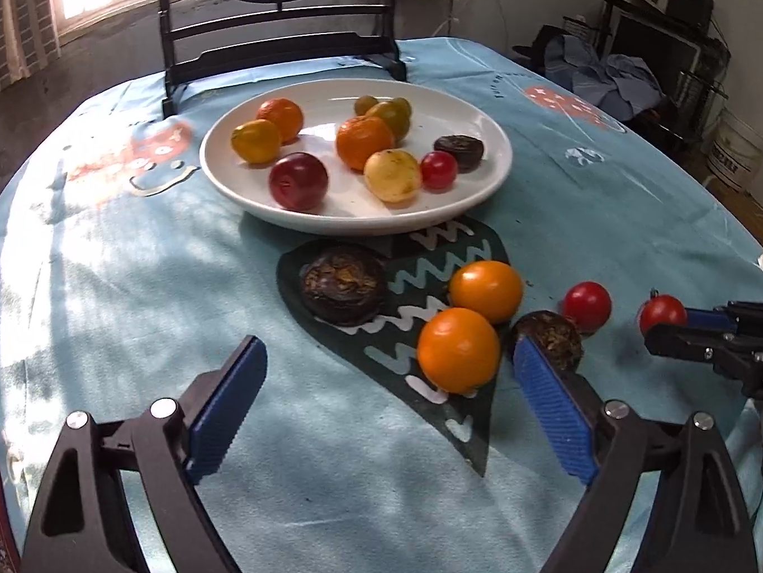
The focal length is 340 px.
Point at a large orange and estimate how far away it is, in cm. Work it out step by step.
Location: (459, 349)
Edge pixels: (426, 377), (490, 325)
Size in the image = sqrt((490 - 426)^2 + (377 - 325)^2) = 82 px
True size: about 3.7 cm
Depth = focal length * true size / size in the image = 340 * 3.7 / 82 = 15.3 cm
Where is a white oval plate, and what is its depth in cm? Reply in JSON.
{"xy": [450, 120], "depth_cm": 33.7}
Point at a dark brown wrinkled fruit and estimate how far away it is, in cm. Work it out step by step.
Location: (344, 283)
Edge pixels: (301, 285), (386, 285)
Size in the image = 386 - 301 = 85 px
True size: about 4.5 cm
Depth = focal length * true size / size in the image = 340 * 4.5 / 85 = 18.0 cm
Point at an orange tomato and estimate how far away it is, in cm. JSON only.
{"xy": [490, 286], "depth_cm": 16.8}
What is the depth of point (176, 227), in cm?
21.5
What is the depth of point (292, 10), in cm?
40.6
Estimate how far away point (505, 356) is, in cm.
16.8
